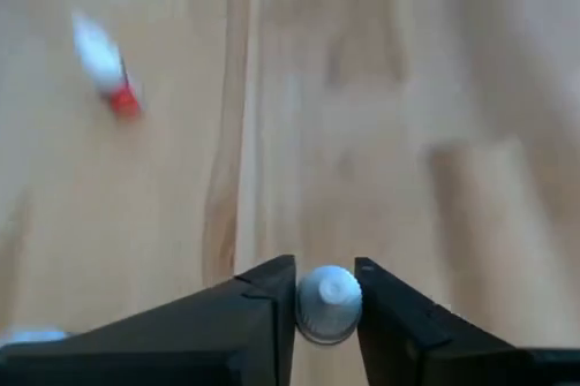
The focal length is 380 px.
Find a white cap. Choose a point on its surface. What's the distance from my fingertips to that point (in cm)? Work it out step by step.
Where the fingertips would meet: at (328, 273), depth ≈ 10.9 cm
White cap: at (329, 292), depth ≈ 8.4 cm
Ahead = object depth - fingertip depth = 8.4 - 10.9 = -2.5 cm
Right of the fingertips ≈ -0.2 cm
Down from the fingertips ≈ 0.0 cm
Straight-line distance = √(ahead² + right² + down²) = √((-2.5)² + (-0.2)² + 0.0²) = 2.5 cm
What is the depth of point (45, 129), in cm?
19.4
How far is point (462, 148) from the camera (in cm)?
17.2
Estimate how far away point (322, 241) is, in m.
0.157
